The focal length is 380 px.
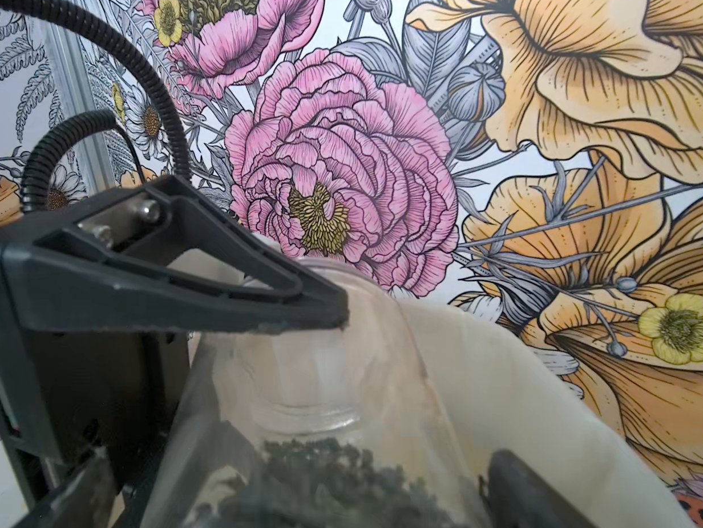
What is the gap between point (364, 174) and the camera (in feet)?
1.501

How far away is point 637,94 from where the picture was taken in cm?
33.9

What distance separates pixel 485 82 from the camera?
1.229ft

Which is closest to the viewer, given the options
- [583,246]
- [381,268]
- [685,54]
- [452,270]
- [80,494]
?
[80,494]

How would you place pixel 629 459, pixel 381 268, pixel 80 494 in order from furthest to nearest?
1. pixel 381 268
2. pixel 629 459
3. pixel 80 494

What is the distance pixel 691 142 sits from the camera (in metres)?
0.338

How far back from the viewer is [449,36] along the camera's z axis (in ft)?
1.219

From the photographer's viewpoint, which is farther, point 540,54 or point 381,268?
point 381,268

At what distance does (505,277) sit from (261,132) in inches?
13.34

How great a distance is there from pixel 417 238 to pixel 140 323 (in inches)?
15.50

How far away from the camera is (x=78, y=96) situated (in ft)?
1.987

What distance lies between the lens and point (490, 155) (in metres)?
0.396

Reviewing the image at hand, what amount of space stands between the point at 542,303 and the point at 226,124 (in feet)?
1.443

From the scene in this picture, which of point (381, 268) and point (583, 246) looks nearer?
point (583, 246)

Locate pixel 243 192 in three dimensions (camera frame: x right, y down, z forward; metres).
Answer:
(-0.162, -0.098, 0.546)

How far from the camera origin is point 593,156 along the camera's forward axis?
1.198 ft

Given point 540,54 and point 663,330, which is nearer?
point 540,54

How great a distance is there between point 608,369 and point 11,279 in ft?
1.613

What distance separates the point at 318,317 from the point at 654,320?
40.8cm

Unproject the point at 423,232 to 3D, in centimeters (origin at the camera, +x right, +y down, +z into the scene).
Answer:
(7.8, -3.4, 45.4)

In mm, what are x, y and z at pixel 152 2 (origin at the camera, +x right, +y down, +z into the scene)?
(-283, -344, 495)

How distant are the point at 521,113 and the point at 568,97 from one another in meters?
0.035

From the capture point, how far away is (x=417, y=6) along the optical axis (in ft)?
1.221
